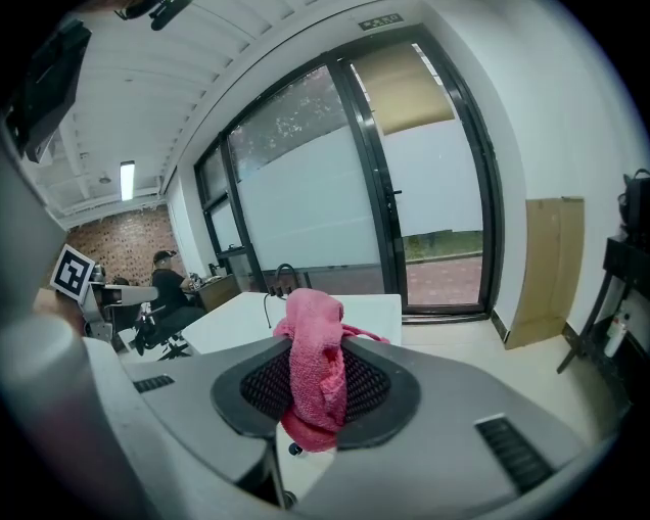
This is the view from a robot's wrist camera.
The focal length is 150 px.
* **depth reading for pixel <197, 156>:** 160 centimetres
* **estimated 3D distance, pixel <359, 166> to pixel <292, 361>:** 128 centimetres
* **d_depth(pixel <335, 202>, pixel <292, 361>):** 116 centimetres
